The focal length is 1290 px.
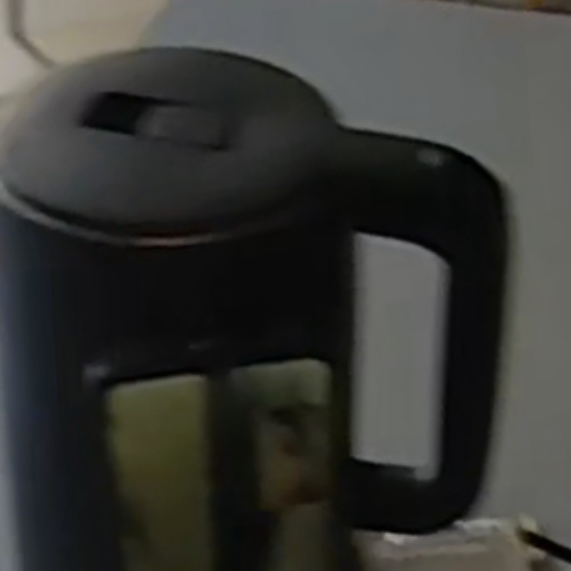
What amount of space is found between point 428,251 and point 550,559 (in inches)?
7.08

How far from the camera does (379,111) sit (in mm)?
828

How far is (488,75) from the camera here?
2.618 ft

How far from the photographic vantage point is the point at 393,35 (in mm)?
821

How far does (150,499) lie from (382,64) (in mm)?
472

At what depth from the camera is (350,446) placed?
50.7 cm

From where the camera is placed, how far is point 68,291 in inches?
17.18

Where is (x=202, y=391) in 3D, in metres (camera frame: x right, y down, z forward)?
(-0.026, 0.033, 0.409)

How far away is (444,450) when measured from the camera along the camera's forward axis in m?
0.49

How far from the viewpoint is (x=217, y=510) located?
0.43 m

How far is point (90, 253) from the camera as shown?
1.393 feet

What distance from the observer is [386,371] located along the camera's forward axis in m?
0.48

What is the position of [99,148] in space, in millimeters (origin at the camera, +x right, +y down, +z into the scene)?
(-60, -45, 421)

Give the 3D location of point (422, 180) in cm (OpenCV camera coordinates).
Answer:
(4.5, -3.4, 42.2)

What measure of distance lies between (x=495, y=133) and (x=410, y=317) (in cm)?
36.4
